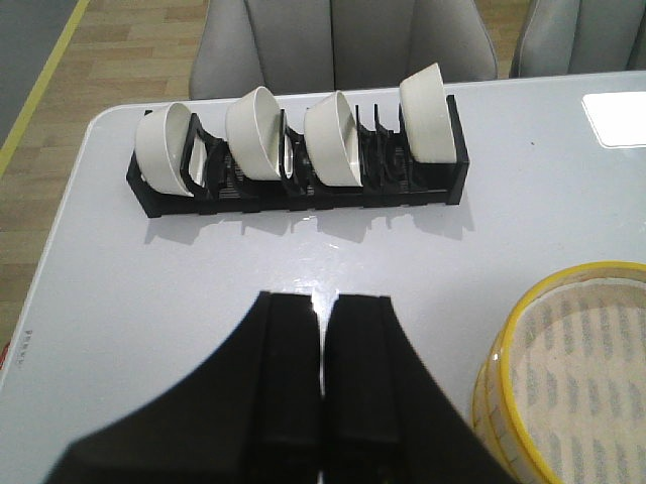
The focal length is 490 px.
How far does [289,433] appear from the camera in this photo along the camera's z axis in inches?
2.91

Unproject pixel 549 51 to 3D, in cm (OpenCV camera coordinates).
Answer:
(35.7, -26.6, 79.0)

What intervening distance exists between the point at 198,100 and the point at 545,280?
0.574 meters

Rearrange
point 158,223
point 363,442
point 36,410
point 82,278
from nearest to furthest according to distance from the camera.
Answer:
point 363,442, point 36,410, point 82,278, point 158,223

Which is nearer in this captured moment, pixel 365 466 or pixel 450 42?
pixel 365 466

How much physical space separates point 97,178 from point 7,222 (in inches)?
48.77

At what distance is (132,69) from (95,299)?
71.06 inches

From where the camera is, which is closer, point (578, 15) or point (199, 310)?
point (199, 310)

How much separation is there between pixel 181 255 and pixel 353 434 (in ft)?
1.845

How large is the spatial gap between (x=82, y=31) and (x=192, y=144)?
209.9 centimetres

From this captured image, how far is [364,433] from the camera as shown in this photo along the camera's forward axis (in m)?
0.073

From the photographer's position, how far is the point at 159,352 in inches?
21.06

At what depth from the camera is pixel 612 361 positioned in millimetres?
406

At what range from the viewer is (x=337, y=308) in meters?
0.109

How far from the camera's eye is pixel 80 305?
57.5 centimetres

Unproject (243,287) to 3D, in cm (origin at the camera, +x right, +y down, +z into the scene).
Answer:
(-9.3, 7.9, 57.5)

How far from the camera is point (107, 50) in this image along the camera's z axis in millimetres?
2225

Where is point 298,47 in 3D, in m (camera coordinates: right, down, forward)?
(-0.043, -0.290, 0.837)

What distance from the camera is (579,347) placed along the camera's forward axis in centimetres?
41.4

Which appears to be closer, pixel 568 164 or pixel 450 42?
pixel 568 164

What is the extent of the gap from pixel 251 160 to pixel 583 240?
39.8cm

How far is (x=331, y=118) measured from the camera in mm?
553

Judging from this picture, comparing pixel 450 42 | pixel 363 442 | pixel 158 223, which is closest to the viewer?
pixel 363 442
